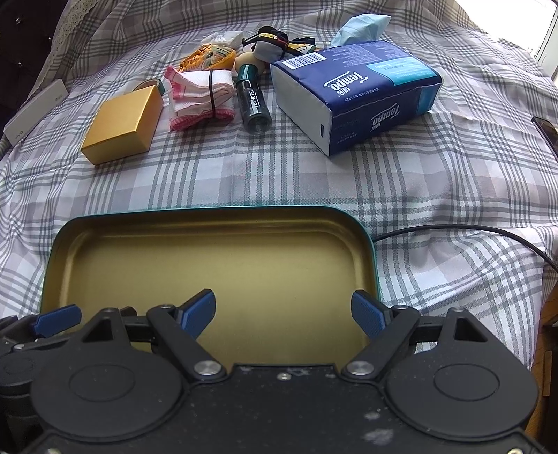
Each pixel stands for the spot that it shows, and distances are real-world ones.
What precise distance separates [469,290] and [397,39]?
46.8 centimetres

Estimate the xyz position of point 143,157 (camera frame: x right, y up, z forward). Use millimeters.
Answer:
(-159, 81, 252)

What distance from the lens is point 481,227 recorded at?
0.633 ft

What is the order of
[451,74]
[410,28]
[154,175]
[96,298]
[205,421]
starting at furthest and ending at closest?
[410,28], [451,74], [154,175], [96,298], [205,421]

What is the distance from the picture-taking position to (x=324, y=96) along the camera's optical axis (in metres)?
0.190

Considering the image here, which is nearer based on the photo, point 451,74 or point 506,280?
point 506,280

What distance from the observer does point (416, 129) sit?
25.3 cm

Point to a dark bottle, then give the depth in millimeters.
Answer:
(253, 105), 238 millimeters

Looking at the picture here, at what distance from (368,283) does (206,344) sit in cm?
13.6

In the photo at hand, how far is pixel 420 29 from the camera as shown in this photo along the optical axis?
0.391 meters

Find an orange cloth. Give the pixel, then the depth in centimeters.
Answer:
(209, 58), 25.7 centimeters

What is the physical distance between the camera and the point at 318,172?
23.3 cm

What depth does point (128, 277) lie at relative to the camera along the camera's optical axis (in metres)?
0.207

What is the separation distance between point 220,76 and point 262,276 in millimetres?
207

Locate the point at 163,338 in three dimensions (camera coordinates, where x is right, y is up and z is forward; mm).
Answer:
(-36, -32, 66)

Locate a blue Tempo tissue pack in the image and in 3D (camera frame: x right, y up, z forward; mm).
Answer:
[356, 91], at (59, 116, 191)

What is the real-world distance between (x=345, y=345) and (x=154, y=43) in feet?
2.122

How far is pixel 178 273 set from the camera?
0.683ft

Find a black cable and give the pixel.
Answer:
(469,227)

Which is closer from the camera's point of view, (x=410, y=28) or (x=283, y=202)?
(x=283, y=202)

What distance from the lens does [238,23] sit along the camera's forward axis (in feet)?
1.348

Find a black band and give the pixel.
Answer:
(211, 93)

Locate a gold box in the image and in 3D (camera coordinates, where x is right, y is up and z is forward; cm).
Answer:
(122, 124), at (-18.1, 11.7, 23.1)
